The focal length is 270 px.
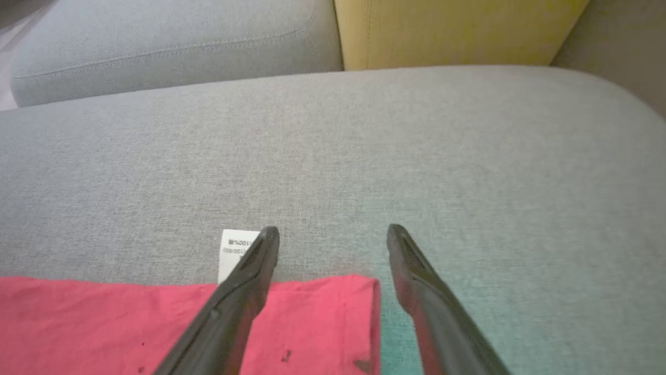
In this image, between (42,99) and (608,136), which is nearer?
(608,136)

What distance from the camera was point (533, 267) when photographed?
0.148 m

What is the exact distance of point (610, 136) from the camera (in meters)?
0.211

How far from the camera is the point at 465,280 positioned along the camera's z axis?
0.476ft

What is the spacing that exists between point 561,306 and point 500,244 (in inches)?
1.67

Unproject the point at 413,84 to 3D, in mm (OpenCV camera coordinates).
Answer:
(76, -97, 265)

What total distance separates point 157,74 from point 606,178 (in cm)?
53.2

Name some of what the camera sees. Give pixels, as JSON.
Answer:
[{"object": "care label", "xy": [232, 253]}]

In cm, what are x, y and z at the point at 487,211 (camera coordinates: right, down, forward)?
(9.7, 1.5, 17.0)

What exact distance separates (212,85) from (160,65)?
0.185 m

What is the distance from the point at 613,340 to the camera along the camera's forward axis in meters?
0.125

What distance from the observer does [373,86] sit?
0.264m

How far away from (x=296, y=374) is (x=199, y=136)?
194 mm

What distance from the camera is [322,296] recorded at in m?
0.138

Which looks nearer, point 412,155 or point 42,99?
point 412,155

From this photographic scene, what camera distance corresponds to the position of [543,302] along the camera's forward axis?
0.137 metres

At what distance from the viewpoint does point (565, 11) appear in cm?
33.7

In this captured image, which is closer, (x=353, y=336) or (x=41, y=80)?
(x=353, y=336)
